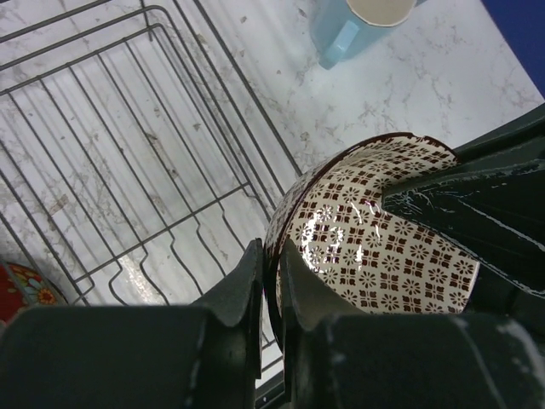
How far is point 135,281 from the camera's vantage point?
36.6 centimetres

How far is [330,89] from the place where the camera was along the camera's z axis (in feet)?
1.355

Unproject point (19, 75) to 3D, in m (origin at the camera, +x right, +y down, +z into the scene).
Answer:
(-0.265, -0.133, 0.338)

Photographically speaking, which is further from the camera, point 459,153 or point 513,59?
point 513,59

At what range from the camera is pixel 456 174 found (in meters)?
0.144

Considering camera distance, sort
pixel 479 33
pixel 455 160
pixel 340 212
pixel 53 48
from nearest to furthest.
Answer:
pixel 455 160
pixel 340 212
pixel 53 48
pixel 479 33

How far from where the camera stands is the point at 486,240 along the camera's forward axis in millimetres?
148

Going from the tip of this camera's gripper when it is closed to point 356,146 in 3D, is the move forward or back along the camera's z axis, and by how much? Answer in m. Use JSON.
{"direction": "back", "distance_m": 0.022}

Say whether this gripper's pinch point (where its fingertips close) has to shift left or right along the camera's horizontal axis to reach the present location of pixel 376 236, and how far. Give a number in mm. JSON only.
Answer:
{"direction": "right", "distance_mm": 58}

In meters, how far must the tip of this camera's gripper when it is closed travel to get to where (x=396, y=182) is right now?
0.075

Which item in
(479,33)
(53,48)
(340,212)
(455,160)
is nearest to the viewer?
(455,160)

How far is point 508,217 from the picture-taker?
136 mm

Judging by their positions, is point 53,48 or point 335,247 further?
point 53,48

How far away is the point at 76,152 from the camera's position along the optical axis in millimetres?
351

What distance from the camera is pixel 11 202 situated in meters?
0.338

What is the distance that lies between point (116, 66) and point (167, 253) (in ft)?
0.695

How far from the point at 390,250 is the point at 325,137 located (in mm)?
247

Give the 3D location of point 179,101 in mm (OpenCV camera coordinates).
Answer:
(-110, -117, 373)

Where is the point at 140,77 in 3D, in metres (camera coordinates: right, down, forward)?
(-0.150, -0.140, 0.364)

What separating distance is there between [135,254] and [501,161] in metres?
0.346

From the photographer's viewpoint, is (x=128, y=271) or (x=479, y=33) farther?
(x=479, y=33)

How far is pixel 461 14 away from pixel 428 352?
22.04 inches

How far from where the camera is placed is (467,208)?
5.78 inches

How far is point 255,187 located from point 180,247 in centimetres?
11.0

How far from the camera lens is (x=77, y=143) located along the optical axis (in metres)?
0.351

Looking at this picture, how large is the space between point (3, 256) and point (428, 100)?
0.531 meters

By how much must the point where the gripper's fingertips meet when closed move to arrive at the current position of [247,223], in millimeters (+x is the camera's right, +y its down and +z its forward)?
(-34, 3, 243)
